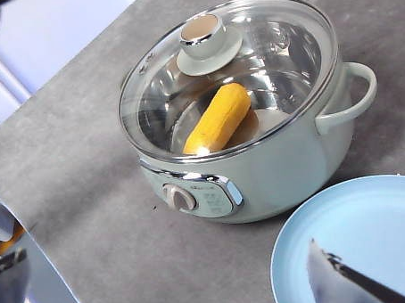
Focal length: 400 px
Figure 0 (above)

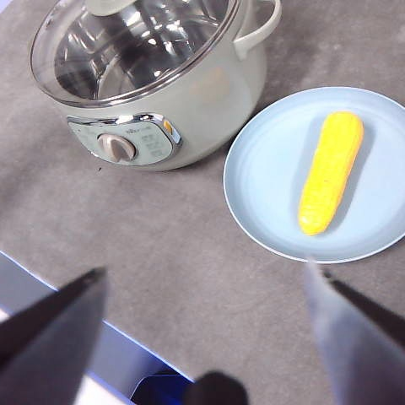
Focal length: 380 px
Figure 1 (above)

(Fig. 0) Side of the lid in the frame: right.
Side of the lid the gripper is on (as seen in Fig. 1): right
